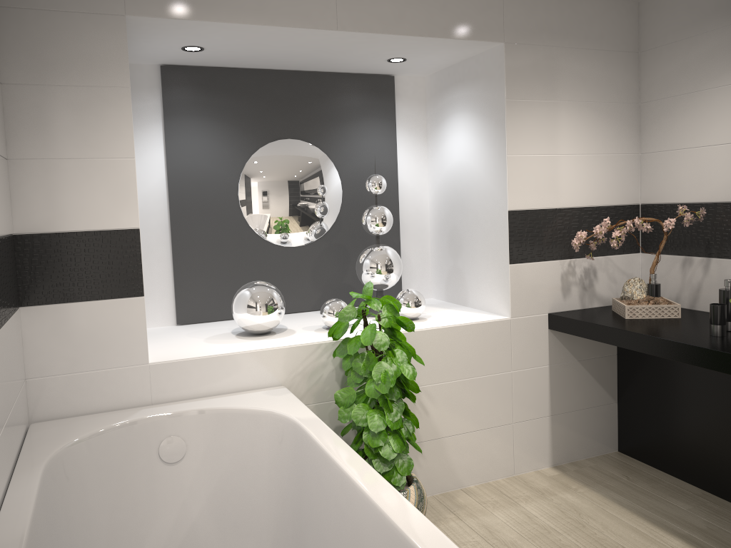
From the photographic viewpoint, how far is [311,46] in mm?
3086

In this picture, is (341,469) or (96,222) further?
(96,222)

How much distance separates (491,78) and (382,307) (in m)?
1.37

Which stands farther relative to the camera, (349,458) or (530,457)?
(530,457)

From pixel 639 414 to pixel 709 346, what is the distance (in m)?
1.07

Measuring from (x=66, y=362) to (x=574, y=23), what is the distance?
2932 millimetres

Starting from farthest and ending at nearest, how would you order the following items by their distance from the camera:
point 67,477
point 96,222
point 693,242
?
1. point 693,242
2. point 96,222
3. point 67,477

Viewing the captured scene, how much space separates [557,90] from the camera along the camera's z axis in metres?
3.32

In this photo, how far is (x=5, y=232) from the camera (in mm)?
2190

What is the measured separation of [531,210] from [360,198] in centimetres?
103

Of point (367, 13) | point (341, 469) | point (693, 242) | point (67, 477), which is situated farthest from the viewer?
point (693, 242)

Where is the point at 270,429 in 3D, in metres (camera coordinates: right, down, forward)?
(-0.37, 0.69, 2.46)

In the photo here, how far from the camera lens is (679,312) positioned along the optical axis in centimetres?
310

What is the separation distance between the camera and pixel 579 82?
337cm

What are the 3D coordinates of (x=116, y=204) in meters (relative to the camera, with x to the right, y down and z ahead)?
(-0.99, -0.19, 2.52)

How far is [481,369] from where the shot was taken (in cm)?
323

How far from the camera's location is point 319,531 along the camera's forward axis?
6.76 ft

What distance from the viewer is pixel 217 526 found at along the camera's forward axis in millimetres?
2516

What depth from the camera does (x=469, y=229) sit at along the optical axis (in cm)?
359

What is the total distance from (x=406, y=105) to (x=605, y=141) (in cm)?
119

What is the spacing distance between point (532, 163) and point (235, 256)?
168 cm

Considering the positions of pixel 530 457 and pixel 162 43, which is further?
pixel 530 457

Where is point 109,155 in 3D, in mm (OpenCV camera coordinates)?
(-1012, -385, 2503)
